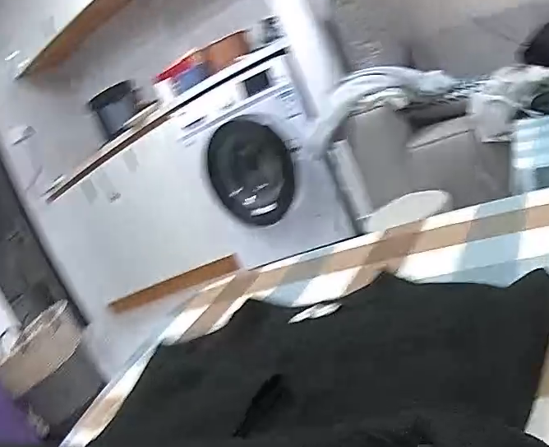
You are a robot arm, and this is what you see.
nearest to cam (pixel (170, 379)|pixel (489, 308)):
pixel (489, 308)
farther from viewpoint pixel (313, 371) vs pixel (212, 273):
pixel (212, 273)
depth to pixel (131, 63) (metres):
3.3
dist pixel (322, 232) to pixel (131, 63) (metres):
2.0
